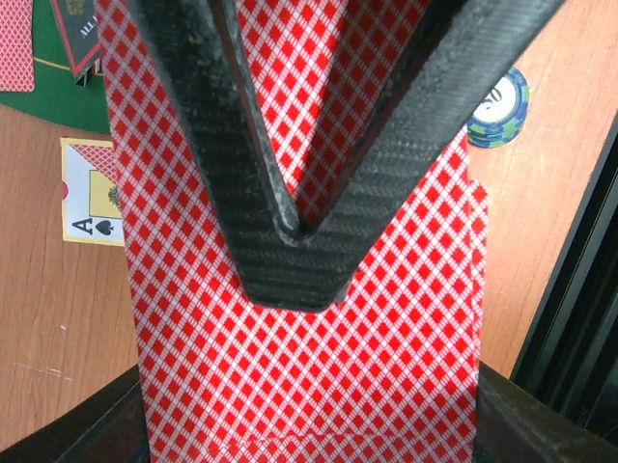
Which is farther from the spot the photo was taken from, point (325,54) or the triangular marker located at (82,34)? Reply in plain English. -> The triangular marker located at (82,34), I'd say.
